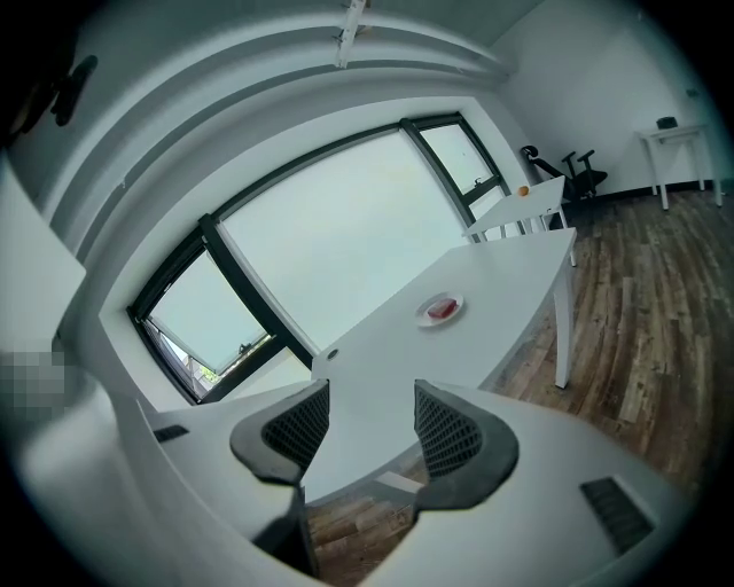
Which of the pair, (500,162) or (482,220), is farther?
(500,162)

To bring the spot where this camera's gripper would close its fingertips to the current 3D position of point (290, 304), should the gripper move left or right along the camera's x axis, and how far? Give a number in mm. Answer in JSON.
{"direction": "left", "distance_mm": 481}

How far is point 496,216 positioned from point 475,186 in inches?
31.19

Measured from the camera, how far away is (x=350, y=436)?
27.1 cm

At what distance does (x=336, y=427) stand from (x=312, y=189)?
4.069ft

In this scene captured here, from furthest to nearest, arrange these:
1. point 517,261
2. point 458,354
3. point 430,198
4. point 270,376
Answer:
point 430,198, point 270,376, point 517,261, point 458,354

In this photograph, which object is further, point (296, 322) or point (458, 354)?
point (296, 322)

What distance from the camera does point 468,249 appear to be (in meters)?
0.699

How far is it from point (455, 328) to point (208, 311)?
142.7 cm

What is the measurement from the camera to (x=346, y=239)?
1104 mm

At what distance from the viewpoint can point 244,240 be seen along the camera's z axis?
36.03 inches

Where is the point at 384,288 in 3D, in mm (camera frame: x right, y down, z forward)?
(110, -41, 1200)

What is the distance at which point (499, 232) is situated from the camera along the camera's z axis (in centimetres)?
148.0

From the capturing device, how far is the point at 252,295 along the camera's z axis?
0.875 metres

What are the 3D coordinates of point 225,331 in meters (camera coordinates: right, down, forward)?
(-1.012, 0.266, 1.002)

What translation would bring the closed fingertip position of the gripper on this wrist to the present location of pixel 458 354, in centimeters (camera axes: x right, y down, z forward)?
(17.5, 6.1, 18.9)

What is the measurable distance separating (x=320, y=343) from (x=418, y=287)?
2.436 ft

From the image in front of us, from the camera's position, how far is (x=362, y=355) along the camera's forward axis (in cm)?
51.0

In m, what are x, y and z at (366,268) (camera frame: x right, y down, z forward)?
(-0.017, -0.171, 1.154)

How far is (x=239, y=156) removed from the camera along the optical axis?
58.6 cm

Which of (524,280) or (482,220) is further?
(482,220)

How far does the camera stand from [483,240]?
2.950ft

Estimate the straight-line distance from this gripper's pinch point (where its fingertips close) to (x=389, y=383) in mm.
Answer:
278

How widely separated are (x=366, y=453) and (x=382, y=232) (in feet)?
3.868

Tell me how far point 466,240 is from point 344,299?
46.95 inches

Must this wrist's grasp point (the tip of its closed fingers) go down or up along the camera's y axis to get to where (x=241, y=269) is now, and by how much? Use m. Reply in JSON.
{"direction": "up", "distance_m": 0.191}

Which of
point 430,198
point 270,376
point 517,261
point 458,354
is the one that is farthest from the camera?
point 430,198
